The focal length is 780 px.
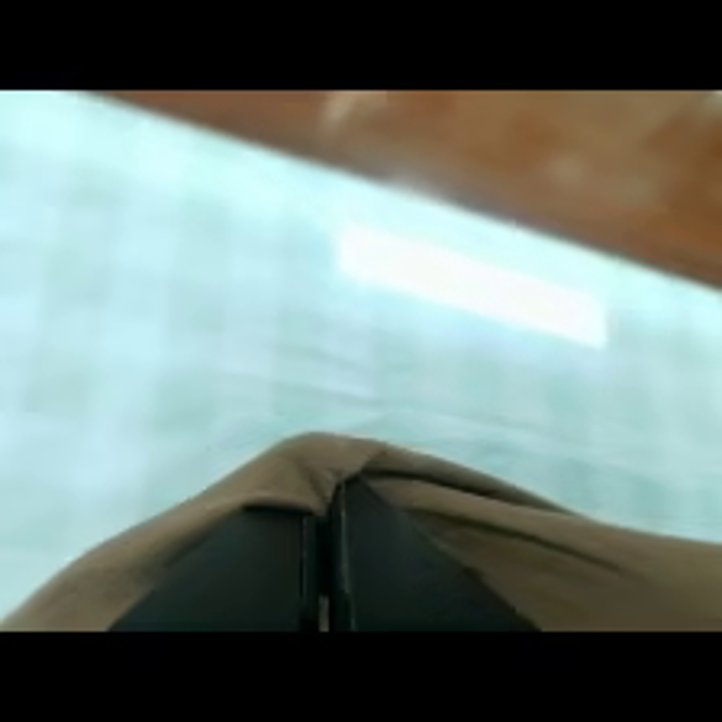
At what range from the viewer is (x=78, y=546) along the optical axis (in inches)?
16.91

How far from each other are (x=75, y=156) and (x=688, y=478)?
1.787 ft

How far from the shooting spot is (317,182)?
2.000ft

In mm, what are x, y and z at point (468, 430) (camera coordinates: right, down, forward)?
(99, 42, 576)

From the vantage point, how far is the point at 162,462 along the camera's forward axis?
46.8 centimetres

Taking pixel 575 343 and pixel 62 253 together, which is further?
pixel 575 343

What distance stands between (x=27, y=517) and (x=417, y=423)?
0.880ft

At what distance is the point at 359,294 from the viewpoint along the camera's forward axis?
1.919 feet

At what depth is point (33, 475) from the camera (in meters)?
0.434

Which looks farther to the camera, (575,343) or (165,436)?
(575,343)

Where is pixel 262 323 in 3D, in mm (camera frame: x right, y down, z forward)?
(-51, -35, 540)

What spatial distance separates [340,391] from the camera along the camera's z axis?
0.543 meters

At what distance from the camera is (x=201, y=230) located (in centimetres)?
54.7

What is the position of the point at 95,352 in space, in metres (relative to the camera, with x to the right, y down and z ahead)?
(-0.150, -0.013, 0.481)

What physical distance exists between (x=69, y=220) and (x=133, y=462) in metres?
0.169

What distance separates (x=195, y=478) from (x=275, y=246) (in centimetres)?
18.9

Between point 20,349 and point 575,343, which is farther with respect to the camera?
point 575,343

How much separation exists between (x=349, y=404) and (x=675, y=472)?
302 millimetres

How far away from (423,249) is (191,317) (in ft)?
0.691

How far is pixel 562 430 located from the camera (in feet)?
2.017

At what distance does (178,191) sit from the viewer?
1.810 feet
